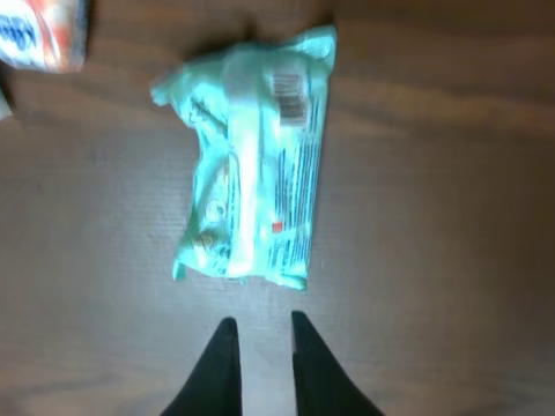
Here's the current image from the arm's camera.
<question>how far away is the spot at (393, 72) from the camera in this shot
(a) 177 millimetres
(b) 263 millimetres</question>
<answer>(a) 177 millimetres</answer>
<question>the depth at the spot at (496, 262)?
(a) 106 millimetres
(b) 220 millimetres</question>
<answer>(b) 220 millimetres</answer>
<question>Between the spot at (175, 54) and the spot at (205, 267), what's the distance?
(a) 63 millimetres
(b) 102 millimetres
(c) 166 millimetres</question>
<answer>(b) 102 millimetres</answer>
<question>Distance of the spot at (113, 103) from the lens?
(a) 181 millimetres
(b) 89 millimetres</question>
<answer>(a) 181 millimetres</answer>
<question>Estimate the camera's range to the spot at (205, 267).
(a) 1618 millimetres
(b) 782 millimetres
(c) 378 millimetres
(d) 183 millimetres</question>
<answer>(d) 183 millimetres</answer>
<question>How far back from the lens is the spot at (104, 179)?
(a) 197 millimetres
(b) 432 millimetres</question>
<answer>(a) 197 millimetres</answer>
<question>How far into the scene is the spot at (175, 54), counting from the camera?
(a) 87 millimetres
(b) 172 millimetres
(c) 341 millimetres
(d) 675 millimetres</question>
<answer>(b) 172 millimetres</answer>
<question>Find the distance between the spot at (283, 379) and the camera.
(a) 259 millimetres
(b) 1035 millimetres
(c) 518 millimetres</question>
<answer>(a) 259 millimetres</answer>
